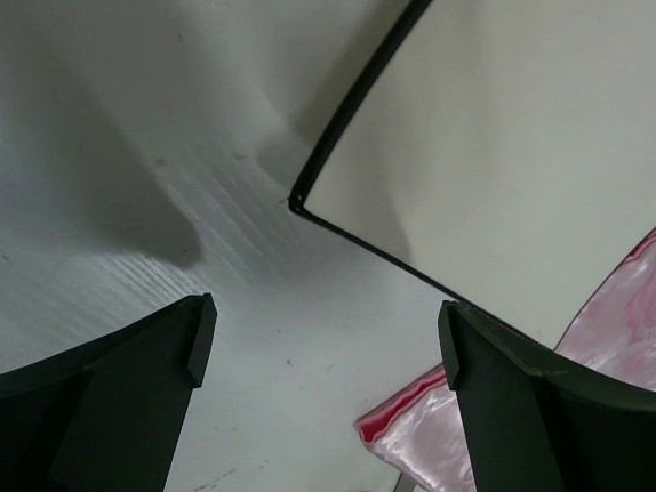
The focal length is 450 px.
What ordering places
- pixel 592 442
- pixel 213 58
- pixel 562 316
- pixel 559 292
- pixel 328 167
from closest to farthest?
pixel 592 442 < pixel 213 58 < pixel 328 167 < pixel 559 292 < pixel 562 316

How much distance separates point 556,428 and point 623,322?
327 millimetres

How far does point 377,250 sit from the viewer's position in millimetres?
187

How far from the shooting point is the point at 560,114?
180 millimetres

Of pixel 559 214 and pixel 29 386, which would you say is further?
pixel 559 214

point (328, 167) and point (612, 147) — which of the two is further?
point (612, 147)

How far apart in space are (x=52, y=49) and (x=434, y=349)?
0.740ft

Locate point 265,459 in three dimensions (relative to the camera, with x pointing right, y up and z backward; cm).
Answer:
(-3.6, -12.5, -25.8)

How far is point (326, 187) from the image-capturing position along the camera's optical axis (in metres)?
0.157

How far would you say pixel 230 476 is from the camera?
25.3cm

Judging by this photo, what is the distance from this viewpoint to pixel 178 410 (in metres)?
0.129

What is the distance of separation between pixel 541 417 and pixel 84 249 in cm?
12.9

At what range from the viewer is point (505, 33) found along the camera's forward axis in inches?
5.79

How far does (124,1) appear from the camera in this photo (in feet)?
0.339

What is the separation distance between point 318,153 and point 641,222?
224 millimetres

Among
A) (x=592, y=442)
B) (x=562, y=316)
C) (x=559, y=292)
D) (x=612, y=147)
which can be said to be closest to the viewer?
(x=592, y=442)

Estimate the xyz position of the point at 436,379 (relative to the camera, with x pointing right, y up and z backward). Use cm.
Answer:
(6.6, -8.2, -27.1)

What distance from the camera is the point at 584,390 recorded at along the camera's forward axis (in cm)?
7.3

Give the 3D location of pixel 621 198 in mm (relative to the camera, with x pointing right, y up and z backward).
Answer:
(158, 26, -237)

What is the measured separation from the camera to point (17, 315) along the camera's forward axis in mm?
140

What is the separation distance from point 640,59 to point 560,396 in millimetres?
172

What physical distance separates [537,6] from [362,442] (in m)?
0.240

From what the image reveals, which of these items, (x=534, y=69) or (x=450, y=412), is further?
(x=450, y=412)
